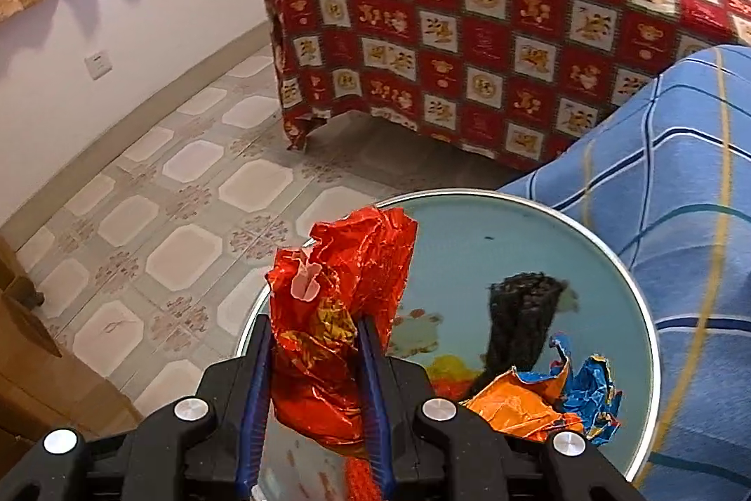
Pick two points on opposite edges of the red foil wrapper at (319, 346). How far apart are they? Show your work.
Real size: about 5.6 cm
Endpoints: (298, 432), (352, 213)
Size in the image = sqrt((352 - 298)^2 + (432 - 213)^2) = 226 px
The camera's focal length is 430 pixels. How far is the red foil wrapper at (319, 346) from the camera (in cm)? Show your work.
Distance = focal length * real size / size in the image = 430 * 5.6 / 226 = 10.7 cm
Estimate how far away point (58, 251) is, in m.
1.23
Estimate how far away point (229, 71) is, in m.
1.80
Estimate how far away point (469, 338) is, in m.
0.34
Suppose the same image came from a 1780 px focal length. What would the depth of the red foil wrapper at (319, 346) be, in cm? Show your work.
Distance = focal length * real size / size in the image = 1780 * 5.6 / 226 = 44.1 cm
